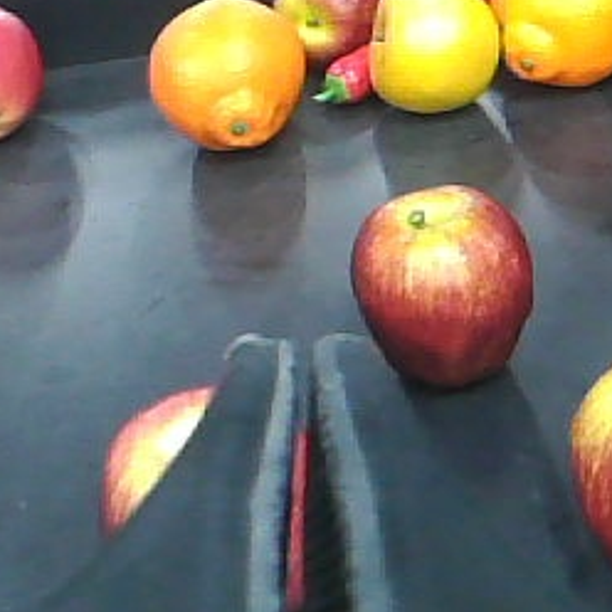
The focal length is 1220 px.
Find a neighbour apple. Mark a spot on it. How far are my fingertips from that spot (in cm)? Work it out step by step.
Where the fingertips would meet: pixel (298, 431), depth ~ 12.0 cm
Neighbour apple: pixel (440, 255), depth ~ 48.7 cm
Forward = object depth - fingertip depth = 48.7 - 12.0 = 36.7 cm
Right of the fingertips ~ 5.7 cm
Down from the fingertips ~ 2.2 cm
Total distance = sqrt(forward**2 + right**2 + down**2) = sqrt(36.7**2 + 5.7**2 + 2.2**2) = 37.2 cm
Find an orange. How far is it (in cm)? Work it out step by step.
Position in the image: (225, 65)
Edges: (149, 72), (304, 72)
Size in the image = 304 - 149 = 155 px
Real size ~ 9.4 cm
Depth = focal length * real size / size in the image = 1220 * 9.4 / 155 = 74.0 cm
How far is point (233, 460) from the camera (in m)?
0.091
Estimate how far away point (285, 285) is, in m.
0.617
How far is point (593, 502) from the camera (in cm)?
38.9
